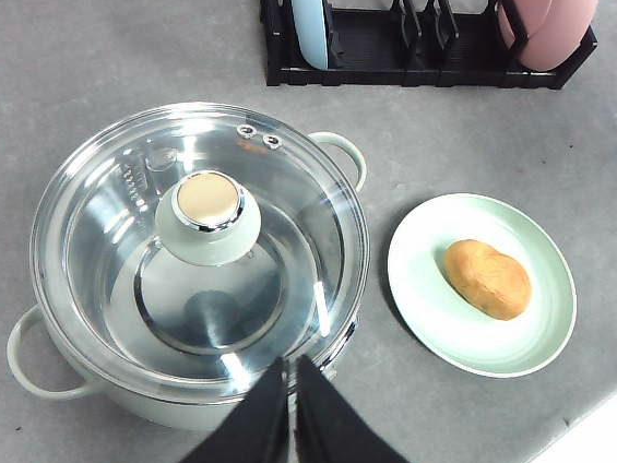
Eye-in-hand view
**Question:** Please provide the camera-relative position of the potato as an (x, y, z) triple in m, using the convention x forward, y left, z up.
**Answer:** (0.500, -0.195, -0.031)

